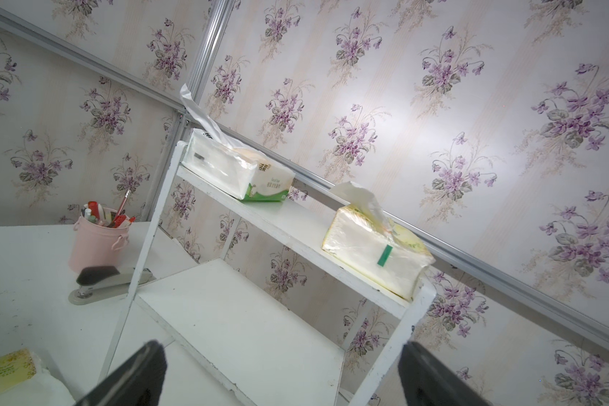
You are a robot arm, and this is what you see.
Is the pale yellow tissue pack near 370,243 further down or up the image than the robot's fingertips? up
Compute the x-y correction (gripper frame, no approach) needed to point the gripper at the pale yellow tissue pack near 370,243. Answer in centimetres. right 8.5 centimetres / down 3.5 centimetres
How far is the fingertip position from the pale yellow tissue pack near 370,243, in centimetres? 16.0 centimetres
